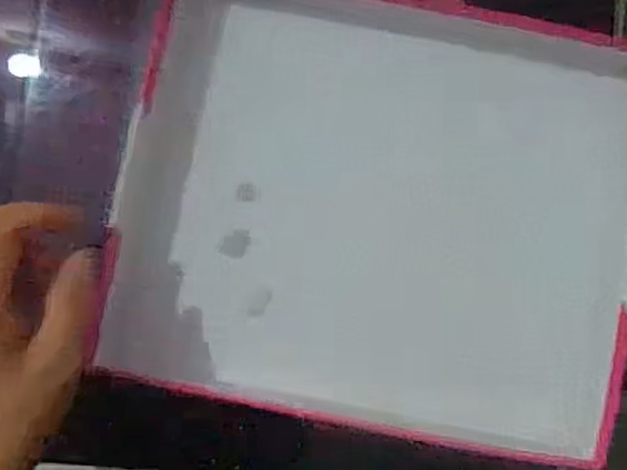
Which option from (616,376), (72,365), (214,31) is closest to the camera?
(72,365)

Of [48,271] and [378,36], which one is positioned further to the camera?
[378,36]

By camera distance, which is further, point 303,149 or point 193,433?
point 303,149

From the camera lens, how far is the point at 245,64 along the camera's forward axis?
0.419 metres

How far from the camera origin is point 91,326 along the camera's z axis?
0.346 meters

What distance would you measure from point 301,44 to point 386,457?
25.1 centimetres

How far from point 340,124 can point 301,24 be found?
0.068m

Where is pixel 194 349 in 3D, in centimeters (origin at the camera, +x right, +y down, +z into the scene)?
(-7.2, 6.9, 41.4)

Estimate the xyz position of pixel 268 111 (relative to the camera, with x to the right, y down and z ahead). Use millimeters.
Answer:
(-29, -80, 425)

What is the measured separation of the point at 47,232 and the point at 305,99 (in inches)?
6.96

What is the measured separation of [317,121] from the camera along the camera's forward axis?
1.418 feet

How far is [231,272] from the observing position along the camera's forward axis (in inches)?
16.78

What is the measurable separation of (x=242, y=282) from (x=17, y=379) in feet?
0.487

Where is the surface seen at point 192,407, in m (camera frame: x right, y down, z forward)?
(-0.061, 0.087, 0.348)

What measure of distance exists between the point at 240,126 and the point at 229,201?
48 mm

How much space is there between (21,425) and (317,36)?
0.272m

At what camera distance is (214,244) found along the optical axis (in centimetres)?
42.5

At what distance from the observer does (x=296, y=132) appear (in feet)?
1.414

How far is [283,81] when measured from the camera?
1.390 ft

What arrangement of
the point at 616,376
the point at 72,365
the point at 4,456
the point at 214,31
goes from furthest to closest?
the point at 214,31 → the point at 616,376 → the point at 72,365 → the point at 4,456

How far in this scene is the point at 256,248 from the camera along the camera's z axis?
0.431m

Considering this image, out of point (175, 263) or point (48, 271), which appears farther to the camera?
point (175, 263)

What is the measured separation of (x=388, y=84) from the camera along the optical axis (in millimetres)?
432
